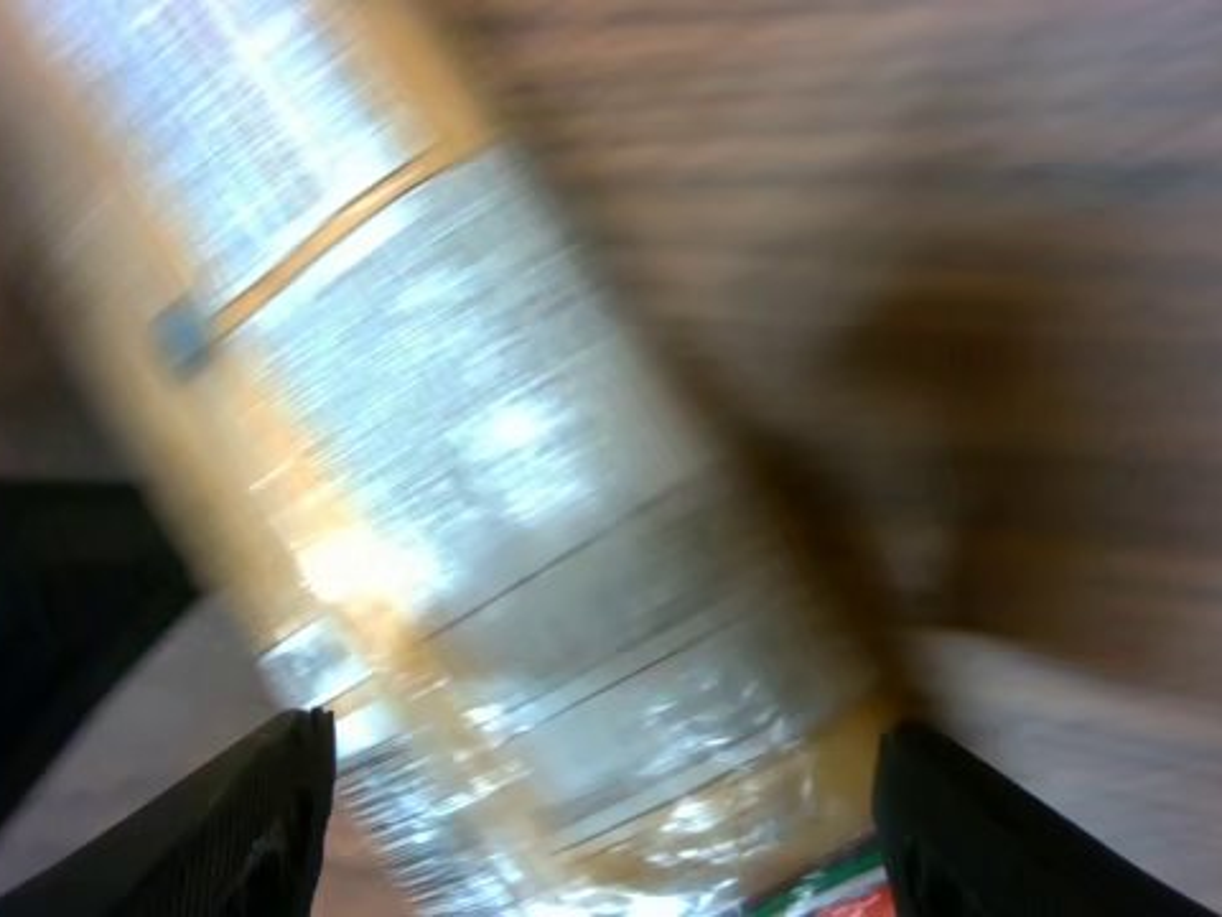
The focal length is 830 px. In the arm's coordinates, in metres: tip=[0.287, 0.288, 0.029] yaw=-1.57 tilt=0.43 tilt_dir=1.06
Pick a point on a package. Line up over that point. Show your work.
Package: pixel (500, 556)
Going straight down, the gripper lands at: (654, 691)
Offset right in the image ~ -0.021 m
Offset up in the image ~ 0.016 m
Image right, in the arm's axes = (cos(yaw), sin(yaw)) = (cos(-1.57), sin(-1.57)) = (0.001, -1.000)
Image up, in the arm's axes = (-sin(yaw), cos(yaw)) = (1.000, 0.001)
Move = offset right * image right + offset up * image up = -0.021 * (0.001, -1.000) + 0.016 * (1.000, 0.001) = (0.016, 0.021) m
Target = tip + move = (0.287, 0.288) + (0.016, 0.021) = (0.303, 0.309) m
Length of the move = sqrt(0.016**2 + 0.021**2) = 0.026 m
Lined up before moving (within 0.02 m)? 0.026 >= 0.02, so no
